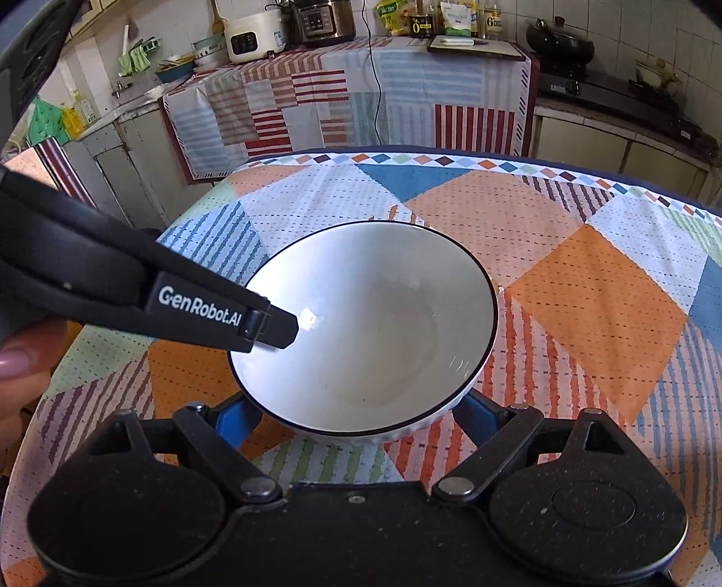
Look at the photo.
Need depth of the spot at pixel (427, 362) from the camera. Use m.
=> Approximately 0.144 m
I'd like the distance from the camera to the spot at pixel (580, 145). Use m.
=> Approximately 0.798 m
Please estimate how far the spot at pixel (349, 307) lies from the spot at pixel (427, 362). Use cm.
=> Approximately 4.8 cm
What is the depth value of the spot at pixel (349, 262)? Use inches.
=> Approximately 6.6 in
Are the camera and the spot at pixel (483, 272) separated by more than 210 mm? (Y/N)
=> N
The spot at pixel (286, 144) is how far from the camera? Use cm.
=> Approximately 111.5 cm
